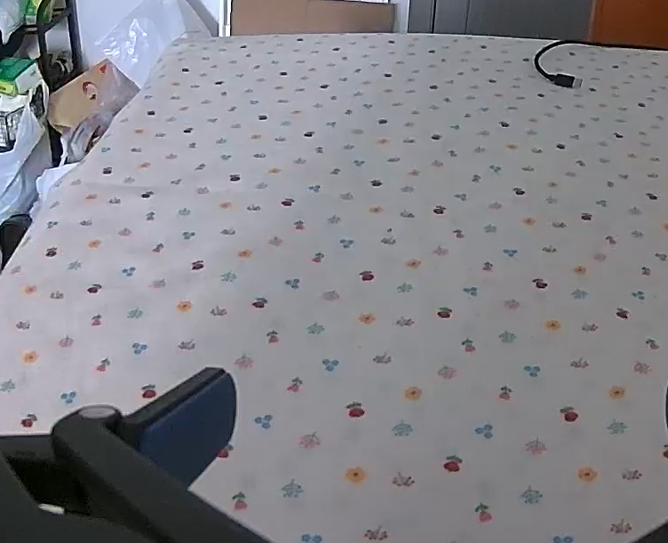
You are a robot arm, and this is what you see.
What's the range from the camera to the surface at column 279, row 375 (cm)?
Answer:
28.4 centimeters
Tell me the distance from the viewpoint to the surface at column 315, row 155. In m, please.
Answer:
0.431 meters
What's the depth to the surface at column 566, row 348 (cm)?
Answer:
28.9 centimeters
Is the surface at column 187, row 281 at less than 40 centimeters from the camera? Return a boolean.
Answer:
true
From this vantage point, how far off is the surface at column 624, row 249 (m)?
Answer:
0.347 meters
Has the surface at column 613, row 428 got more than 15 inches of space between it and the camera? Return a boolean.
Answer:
false
